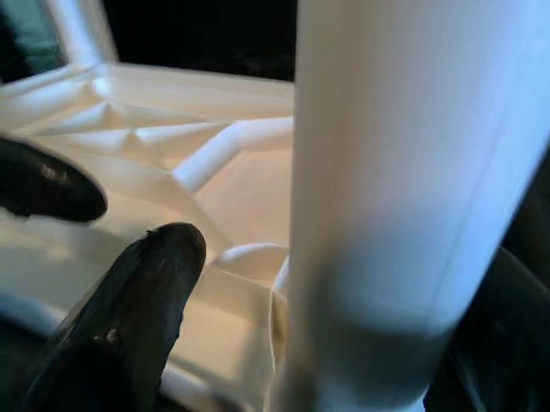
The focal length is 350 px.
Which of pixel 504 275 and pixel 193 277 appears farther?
pixel 193 277

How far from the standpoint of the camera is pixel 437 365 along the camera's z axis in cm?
6.6

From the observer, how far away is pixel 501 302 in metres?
0.061

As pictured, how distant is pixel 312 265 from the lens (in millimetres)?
60

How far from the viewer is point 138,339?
0.205 feet

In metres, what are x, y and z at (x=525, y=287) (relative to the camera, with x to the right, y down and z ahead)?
(0.045, 0.015, 0.061)

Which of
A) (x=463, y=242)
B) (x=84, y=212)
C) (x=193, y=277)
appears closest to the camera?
(x=463, y=242)

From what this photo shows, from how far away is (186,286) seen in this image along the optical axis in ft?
0.270

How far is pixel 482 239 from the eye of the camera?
0.053m

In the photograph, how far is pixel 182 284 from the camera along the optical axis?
80mm

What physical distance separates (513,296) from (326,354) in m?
0.035

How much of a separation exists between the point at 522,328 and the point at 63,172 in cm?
15.2

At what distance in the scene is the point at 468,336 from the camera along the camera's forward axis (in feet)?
0.209

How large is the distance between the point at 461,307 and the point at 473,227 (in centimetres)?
1.7

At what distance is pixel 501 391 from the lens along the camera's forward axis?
0.195ft

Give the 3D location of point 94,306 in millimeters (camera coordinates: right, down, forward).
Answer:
(-32, 19, 62)

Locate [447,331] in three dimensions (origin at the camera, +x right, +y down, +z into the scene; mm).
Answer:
(31, 24, 62)

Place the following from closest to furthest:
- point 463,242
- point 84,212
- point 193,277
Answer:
point 463,242 < point 193,277 < point 84,212

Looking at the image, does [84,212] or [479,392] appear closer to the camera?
[479,392]

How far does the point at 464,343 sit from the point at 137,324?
0.061 m
